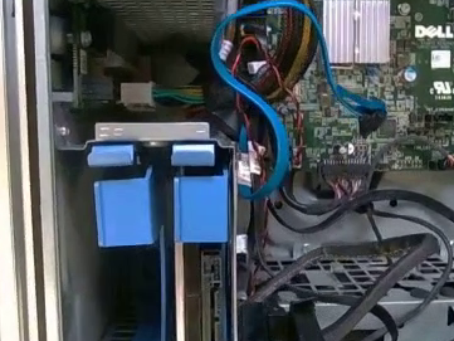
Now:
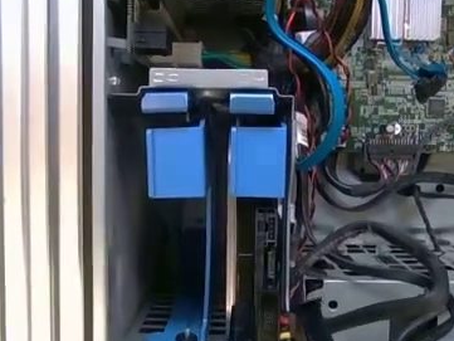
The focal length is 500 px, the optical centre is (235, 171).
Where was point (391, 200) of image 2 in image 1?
[347, 216]
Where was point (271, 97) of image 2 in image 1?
[211, 149]
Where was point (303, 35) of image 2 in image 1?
[255, 66]
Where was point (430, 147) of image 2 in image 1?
[382, 166]
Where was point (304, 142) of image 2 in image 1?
[257, 171]
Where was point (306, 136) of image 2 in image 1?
[258, 165]
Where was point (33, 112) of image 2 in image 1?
out of view
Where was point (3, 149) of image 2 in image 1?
out of view
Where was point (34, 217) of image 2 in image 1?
out of view
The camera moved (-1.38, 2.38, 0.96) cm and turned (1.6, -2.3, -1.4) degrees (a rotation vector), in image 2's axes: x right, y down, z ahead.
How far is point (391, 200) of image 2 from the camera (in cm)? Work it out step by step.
Match in image 1: (347, 216)
Lens distortion: small
With the camera's turn undone = (347, 216) rotated by (-1.6, 2.3, 1.4) degrees = (367, 234)
Shift in y = 234 - 200 = 34 px
Pixels from centre = 234 - 171 = 63 px
Depth = (focal length · move down - pixels from centre · move ahead) / shift = (500 · 2.38 - 63 · 0.96) / 34 = (1190 - 60.48) / 34 = 1129.52 / 34 = 33.2 cm
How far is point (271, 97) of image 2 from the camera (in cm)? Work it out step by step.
Match in image 1: (211, 149)
Lens distortion: small
With the camera's turn undone = (211, 149) rotated by (-1.6, 2.3, 1.4) degrees = (231, 163)
Shift in y = 163 - 97 = 66 px
Pixels from centre = 163 - 171 = -8 px
Depth = (focal length · move down - pixels from centre · move ahead) / shift = (500 · 2.38 - (-8) · 0.96) / 66 = (1190 - (-7.68)) / 66 = 1197.68 / 66 = 18.1 cm
